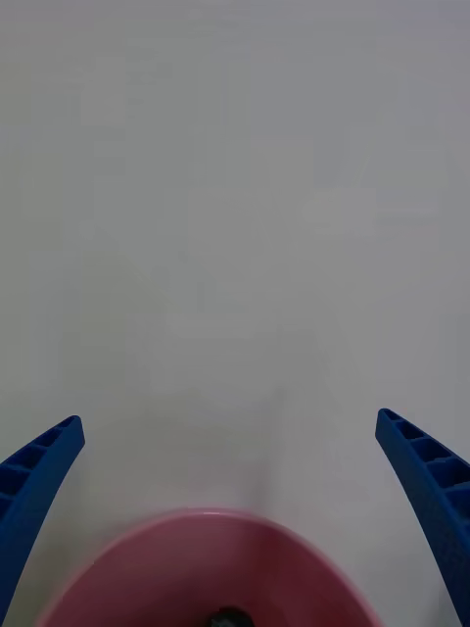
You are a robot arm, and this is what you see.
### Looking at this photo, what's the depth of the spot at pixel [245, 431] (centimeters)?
23 cm

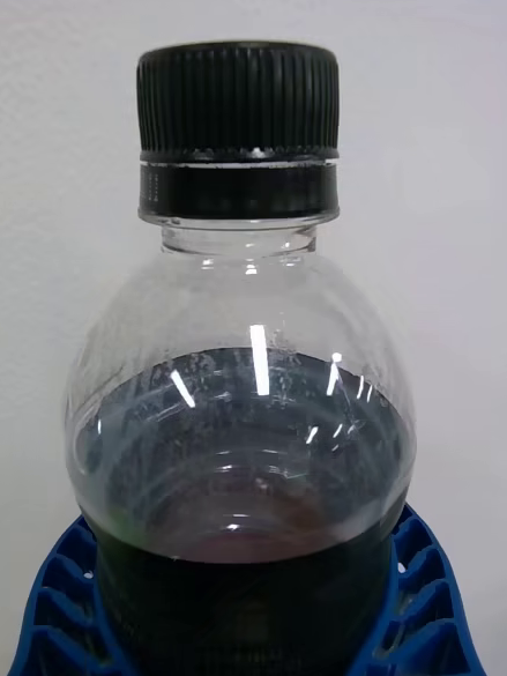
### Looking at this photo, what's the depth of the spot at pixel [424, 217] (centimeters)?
19 cm

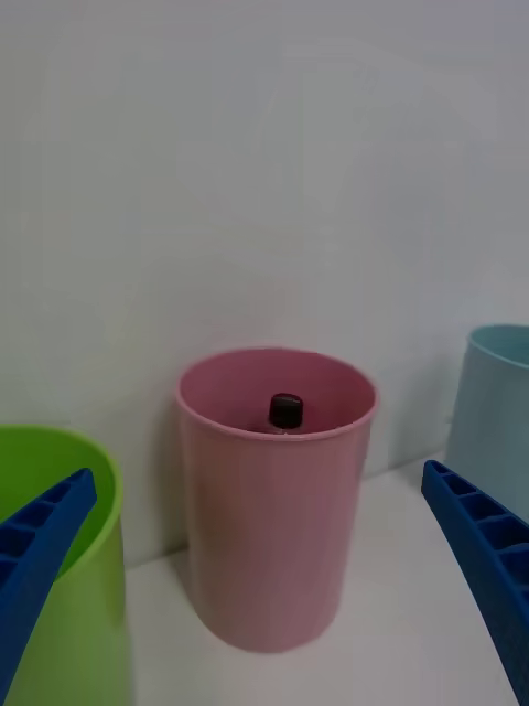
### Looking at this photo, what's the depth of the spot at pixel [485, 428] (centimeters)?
46 cm

